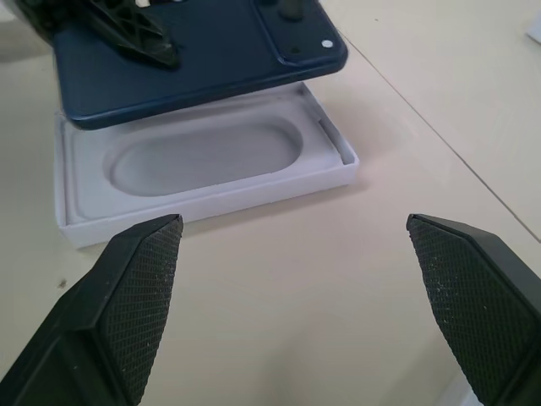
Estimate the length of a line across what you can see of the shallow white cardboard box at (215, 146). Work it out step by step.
Physical size ≈ 18.3 cm
Endpoints: (54, 184), (329, 120)
Apparent size = √((329 - 54)² + (184 - 120)²) = 282 px
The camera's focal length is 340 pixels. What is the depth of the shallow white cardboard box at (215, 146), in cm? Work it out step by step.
Distance from the camera = focal length × physical size / apparent size = 340 × 18.3 / 282 = 22.1 cm
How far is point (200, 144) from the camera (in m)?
0.236
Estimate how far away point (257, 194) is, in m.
0.209
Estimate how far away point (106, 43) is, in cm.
16.6
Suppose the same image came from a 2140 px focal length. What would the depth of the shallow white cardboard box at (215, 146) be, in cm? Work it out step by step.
Distance from the camera = focal length × physical size / apparent size = 2140 × 18.3 / 282 = 138.9 cm
